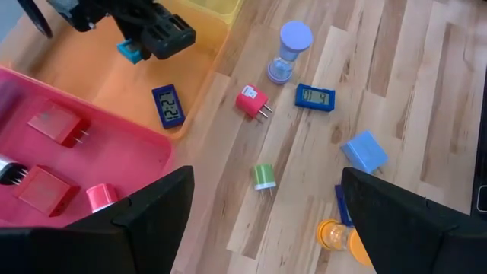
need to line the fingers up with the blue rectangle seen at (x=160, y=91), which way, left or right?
Easy: left.
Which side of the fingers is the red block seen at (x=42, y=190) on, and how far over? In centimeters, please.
27 centimeters to the left, roughly.
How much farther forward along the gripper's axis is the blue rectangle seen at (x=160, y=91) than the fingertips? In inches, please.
The blue rectangle seen at (x=160, y=91) is 11 inches ahead.
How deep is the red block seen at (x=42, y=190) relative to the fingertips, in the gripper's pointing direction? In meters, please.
Around 0.17 meters forward.
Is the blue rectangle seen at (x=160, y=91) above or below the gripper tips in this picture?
In the picture, the blue rectangle seen at (x=160, y=91) is above the gripper tips.
